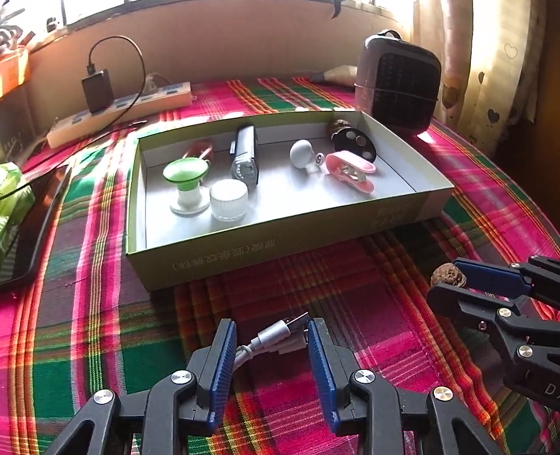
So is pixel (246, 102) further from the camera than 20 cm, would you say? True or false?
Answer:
True.
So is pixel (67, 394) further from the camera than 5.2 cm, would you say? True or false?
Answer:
True.
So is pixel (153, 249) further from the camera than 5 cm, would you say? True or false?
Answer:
True.
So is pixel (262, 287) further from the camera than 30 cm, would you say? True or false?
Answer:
False.
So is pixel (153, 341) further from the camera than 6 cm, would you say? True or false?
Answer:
True.
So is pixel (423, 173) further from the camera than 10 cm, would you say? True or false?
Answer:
True.
